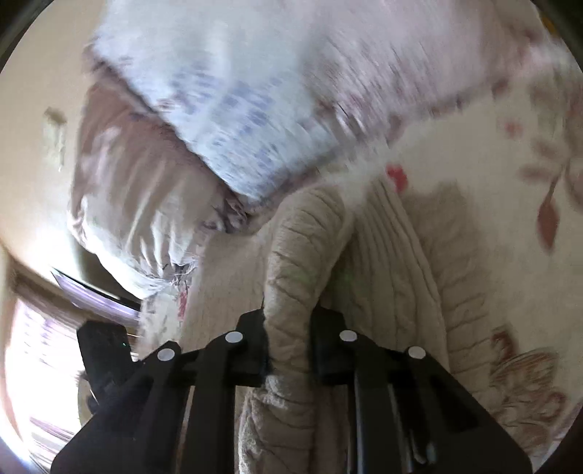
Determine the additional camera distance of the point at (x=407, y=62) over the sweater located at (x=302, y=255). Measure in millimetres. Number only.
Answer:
27
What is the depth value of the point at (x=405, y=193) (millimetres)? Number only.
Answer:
178
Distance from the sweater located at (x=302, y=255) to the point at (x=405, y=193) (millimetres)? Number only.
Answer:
130
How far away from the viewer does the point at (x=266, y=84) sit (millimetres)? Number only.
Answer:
174
